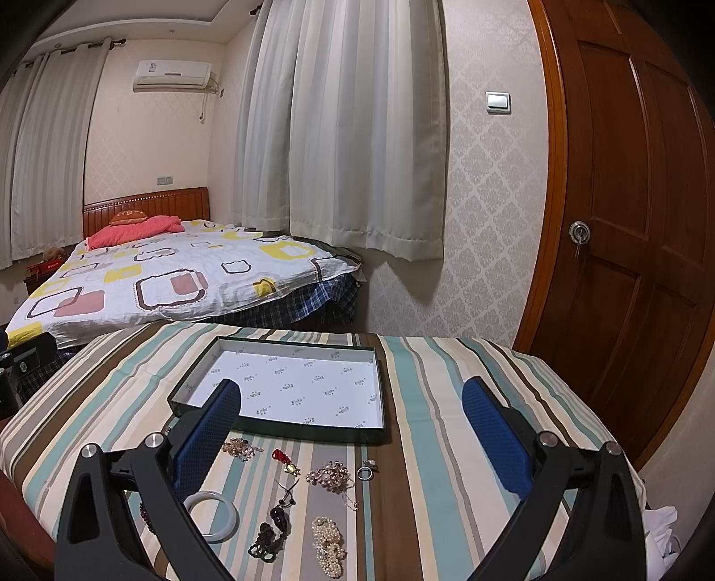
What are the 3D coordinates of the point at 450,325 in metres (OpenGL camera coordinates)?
(0.383, -0.070, -0.984)

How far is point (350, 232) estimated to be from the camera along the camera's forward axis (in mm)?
1091

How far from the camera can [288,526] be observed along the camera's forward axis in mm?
220

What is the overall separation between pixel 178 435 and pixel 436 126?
39.93 inches

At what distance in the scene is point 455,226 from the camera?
2.865 feet

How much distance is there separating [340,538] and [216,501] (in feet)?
0.485

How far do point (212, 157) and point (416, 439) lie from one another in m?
2.986

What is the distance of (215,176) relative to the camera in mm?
2278

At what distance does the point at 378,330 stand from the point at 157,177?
8.465ft

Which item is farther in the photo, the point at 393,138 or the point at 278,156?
the point at 278,156

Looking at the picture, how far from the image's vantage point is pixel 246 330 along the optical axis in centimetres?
66.1

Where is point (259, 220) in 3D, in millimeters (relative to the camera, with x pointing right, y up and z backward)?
(-513, 492, -1457)

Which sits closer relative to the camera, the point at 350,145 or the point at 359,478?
the point at 359,478

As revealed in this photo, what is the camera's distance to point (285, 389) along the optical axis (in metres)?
0.443

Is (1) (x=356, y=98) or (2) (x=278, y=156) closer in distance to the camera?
(1) (x=356, y=98)

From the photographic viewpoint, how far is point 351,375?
0.491 m

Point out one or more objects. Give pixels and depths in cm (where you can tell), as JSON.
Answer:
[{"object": "box", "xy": [286, 388], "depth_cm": 44.6}, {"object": "bangle", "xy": [210, 514]}]

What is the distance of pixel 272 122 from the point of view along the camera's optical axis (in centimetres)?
121.2
